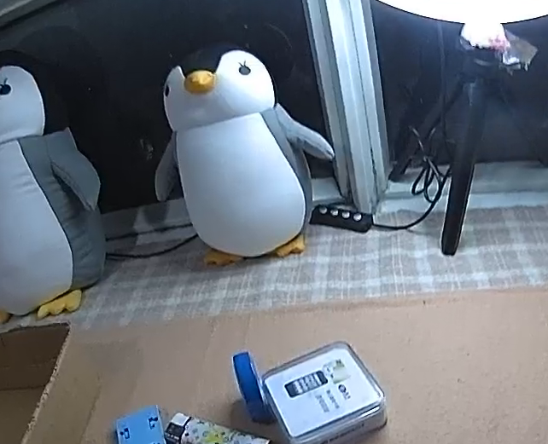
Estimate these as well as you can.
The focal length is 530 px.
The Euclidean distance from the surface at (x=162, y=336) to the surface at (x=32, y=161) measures 9.3in.
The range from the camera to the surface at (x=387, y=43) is 19.7in.
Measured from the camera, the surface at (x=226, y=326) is 18.0in away.
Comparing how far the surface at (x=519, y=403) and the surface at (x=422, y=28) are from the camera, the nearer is the surface at (x=519, y=403).
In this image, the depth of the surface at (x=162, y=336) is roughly 18.4in.
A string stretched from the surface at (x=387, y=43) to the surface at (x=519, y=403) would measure 14.1in.
